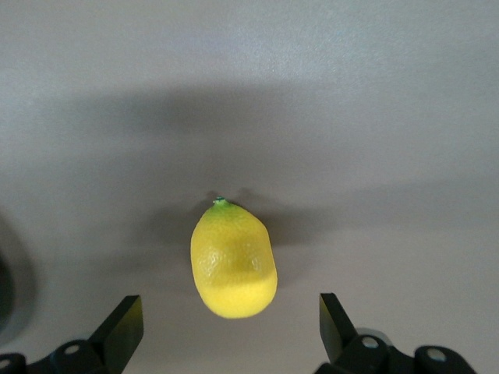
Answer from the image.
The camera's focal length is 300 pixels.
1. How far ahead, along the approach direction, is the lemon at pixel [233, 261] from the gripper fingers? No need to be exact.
approximately 3 centimeters
